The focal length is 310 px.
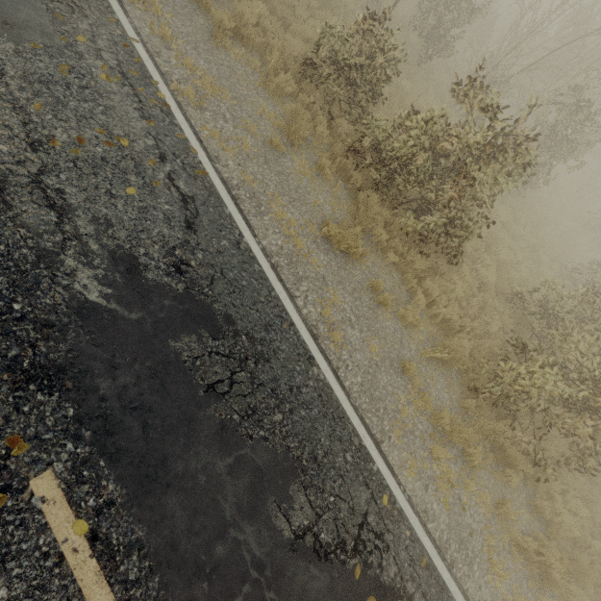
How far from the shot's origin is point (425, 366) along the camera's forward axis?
6.79m

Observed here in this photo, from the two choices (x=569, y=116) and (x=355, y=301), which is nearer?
(x=355, y=301)

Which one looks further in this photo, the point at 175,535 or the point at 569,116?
the point at 569,116

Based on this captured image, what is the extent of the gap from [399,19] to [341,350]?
16.6m

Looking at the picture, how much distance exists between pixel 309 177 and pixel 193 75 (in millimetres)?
3118

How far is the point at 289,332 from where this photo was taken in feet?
16.8

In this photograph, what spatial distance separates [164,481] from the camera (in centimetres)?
344

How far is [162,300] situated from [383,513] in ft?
15.1

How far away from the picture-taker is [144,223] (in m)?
4.47

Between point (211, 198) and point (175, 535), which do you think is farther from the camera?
point (211, 198)

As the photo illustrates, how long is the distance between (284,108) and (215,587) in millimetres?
8944

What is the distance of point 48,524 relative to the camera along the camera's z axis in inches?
113

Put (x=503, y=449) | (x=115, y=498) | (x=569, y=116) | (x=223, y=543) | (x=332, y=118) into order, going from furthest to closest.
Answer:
(x=569, y=116) > (x=332, y=118) > (x=503, y=449) > (x=223, y=543) > (x=115, y=498)

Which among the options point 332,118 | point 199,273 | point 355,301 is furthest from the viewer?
point 332,118

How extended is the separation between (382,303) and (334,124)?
5280 mm

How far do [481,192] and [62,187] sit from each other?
23.8 ft

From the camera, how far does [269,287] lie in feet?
17.2

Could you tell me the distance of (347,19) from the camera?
1100cm

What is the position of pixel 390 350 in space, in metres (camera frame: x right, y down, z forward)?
(1.90, 1.05, 6.43)

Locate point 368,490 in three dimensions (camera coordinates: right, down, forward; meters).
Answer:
(1.06, 2.96, 4.76)

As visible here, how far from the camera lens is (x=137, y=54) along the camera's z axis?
5.68 m

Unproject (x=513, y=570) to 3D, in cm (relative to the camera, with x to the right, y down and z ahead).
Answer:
(413, 523, 589)

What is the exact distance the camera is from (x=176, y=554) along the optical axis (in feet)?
10.7
